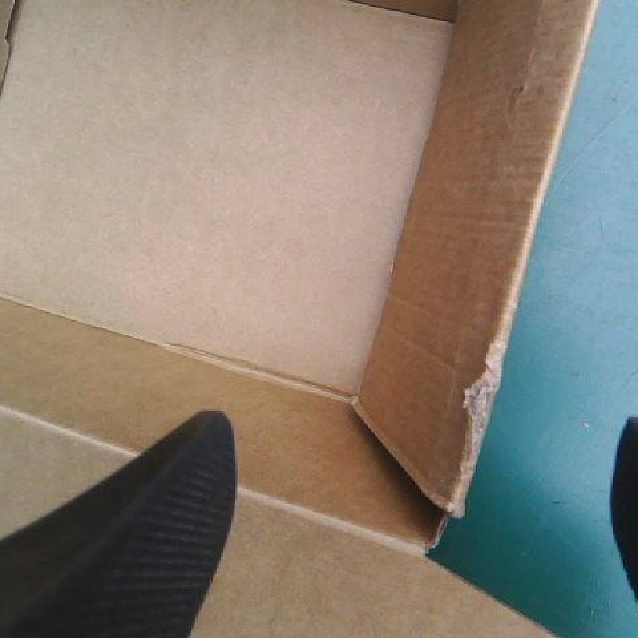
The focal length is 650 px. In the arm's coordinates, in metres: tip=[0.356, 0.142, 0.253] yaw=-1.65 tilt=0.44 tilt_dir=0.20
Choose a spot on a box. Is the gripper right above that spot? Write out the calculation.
Box: at (266, 206)
Spot straight below the gripper: (450, 412)
Offset right in the image ≈ -0.091 m
Offset up in the image ≈ 0.078 m
Image right, in the arm's axes = (cos(yaw), sin(yaw)) = (cos(-1.65), sin(-1.65)) = (-0.079, -0.997)
Image up, in the arm's axes = (-sin(yaw), cos(yaw)) = (0.997, -0.079)
Move = offset right * image right + offset up * image up = -0.091 * (-0.079, -0.997) + 0.078 * (0.997, -0.079) = (0.085, 0.085) m
New position = tip + move = (0.356, 0.142) + (0.085, 0.085) = (0.441, 0.227) m
Length of the move = sqrt(0.085^2 + 0.085^2) = 0.120 m
Lined up (within 0.02 m)? 0.120 >= 0.02, so no
